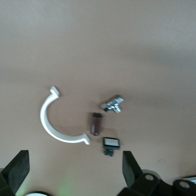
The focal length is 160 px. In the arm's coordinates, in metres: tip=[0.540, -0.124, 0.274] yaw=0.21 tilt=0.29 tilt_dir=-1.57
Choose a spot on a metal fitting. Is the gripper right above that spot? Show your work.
Metal fitting: at (114, 103)
Going straight down, the gripper lands at: (87, 84)
Offset right in the picture ≈ 0.071 m
Offset up in the picture ≈ -0.048 m
Picture right, in the arm's axes = (cos(yaw), sin(yaw)) = (cos(0.21), sin(0.21)) = (0.978, 0.208)
Picture up, in the arm's axes = (-sin(yaw), cos(yaw)) = (-0.208, 0.978)
Move = offset right * picture right + offset up * picture up = 0.071 * (0.978, 0.208) + (-0.048) * (-0.208, 0.978) = (0.079, -0.032) m
Goal = tip + move = (0.540, -0.124) + (0.079, -0.032) = (0.619, -0.156) m
Distance to move = sqrt(0.079^2 + (-0.032)^2) = 0.085 m
Lined up (within 0.02 m)? 0.085 >= 0.02, so no
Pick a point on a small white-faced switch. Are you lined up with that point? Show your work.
Small white-faced switch: at (110, 145)
Going straight down, the gripper lands at: (87, 84)
Offset right in the picture ≈ 0.066 m
Offset up in the picture ≈ -0.179 m
Picture right, in the arm's axes = (cos(yaw), sin(yaw)) = (cos(0.21), sin(0.21)) = (0.978, 0.208)
Picture up, in the arm's axes = (-sin(yaw), cos(yaw)) = (-0.208, 0.978)
Move = offset right * picture right + offset up * picture up = 0.066 * (0.978, 0.208) + (-0.179) * (-0.208, 0.978) = (0.102, -0.161) m
Goal = tip + move = (0.540, -0.124) + (0.102, -0.161) = (0.642, -0.285) m
Distance to move = sqrt(0.102^2 + (-0.161)^2) = 0.191 m
Lined up (within 0.02 m)? 0.191 >= 0.02, so no
